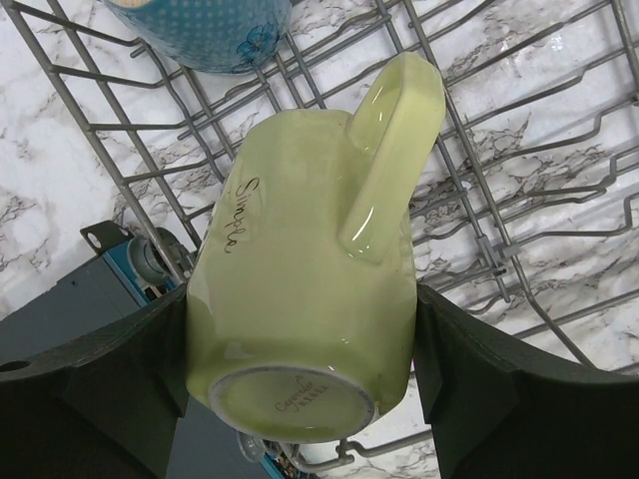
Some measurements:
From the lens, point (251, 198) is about 12.6 cm away.
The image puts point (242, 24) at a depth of 18.2 cm.
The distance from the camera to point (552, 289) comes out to 27.7 cm.
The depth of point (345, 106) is 25.3 cm.
